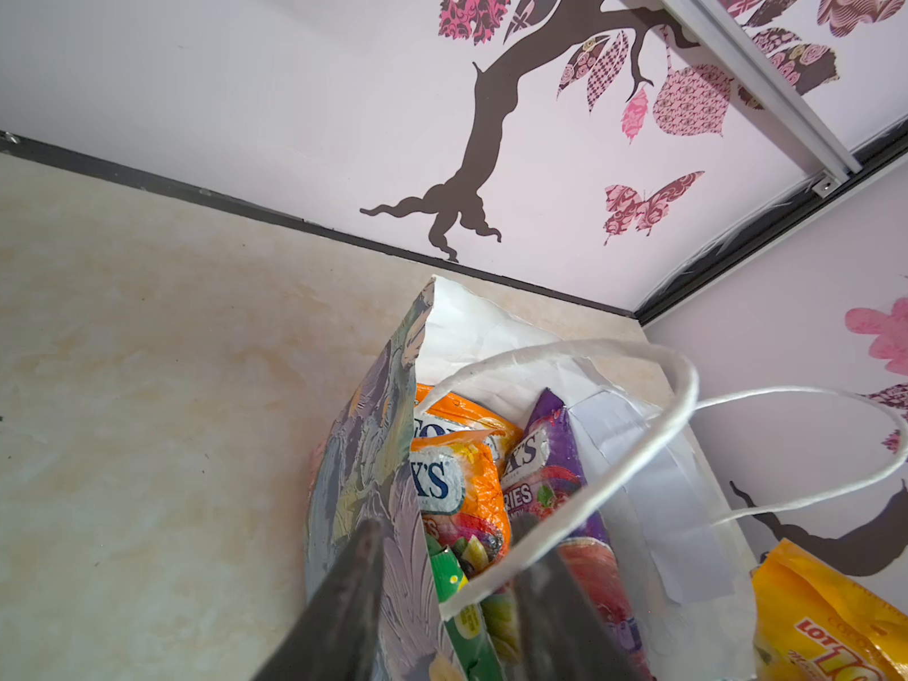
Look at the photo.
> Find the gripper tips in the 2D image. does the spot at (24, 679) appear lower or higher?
lower
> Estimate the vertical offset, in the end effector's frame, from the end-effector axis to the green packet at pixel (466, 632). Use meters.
down: 0.115 meters
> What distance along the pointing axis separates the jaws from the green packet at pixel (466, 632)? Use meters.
0.039 meters
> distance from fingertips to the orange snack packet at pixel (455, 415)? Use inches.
8.1 inches
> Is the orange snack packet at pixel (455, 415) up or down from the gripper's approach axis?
down
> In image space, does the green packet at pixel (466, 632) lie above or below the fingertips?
below
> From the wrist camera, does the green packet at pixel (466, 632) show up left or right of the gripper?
right
